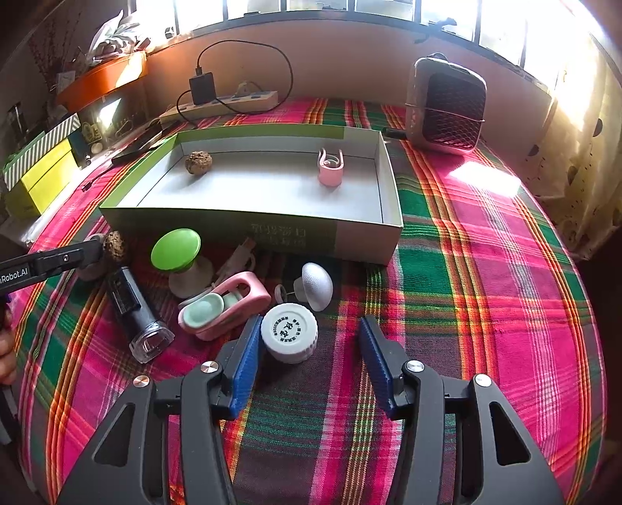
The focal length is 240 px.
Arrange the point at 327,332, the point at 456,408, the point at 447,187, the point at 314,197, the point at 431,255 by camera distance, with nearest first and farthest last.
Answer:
the point at 456,408 → the point at 327,332 → the point at 431,255 → the point at 314,197 → the point at 447,187

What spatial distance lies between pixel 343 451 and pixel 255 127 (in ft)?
0.929

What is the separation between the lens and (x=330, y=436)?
0.298ft

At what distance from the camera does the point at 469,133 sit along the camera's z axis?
235 millimetres

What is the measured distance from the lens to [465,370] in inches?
4.17

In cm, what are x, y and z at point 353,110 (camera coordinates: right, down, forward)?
(8.1, -27.9, 37.8)

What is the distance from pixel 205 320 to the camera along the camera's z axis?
0.348ft

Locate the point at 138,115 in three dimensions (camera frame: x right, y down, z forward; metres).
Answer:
(-0.453, -0.386, 0.425)

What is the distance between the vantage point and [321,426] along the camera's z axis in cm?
9.4

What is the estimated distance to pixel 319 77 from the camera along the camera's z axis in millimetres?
408

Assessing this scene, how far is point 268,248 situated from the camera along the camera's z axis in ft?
0.510

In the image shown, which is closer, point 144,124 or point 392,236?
point 392,236

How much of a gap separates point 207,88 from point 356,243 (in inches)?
18.19

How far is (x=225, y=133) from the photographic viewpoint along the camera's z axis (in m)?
0.234

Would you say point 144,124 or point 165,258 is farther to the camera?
point 144,124

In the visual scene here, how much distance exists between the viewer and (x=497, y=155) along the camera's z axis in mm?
315

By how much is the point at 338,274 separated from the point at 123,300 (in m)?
0.136

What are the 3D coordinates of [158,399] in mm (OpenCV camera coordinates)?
(-52, 48, 60)

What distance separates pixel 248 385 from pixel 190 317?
0.152 feet

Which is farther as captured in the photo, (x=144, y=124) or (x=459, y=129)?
(x=144, y=124)

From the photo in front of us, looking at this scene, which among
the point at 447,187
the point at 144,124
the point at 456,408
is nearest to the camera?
the point at 456,408

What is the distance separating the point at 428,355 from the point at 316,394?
0.066m

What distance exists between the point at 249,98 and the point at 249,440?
48.5 centimetres
